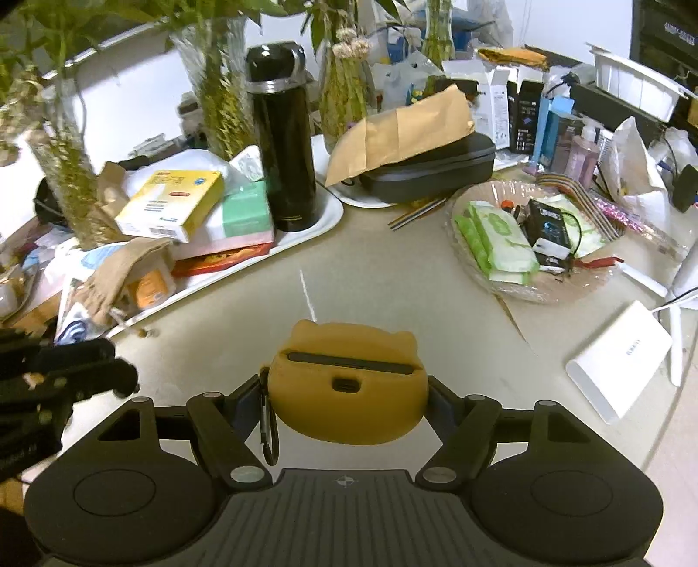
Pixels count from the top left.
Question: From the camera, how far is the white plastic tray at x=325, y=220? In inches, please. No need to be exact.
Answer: 17

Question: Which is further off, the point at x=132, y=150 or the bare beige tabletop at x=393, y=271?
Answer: point at x=132, y=150

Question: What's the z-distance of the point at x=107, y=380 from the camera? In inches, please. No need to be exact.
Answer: 5

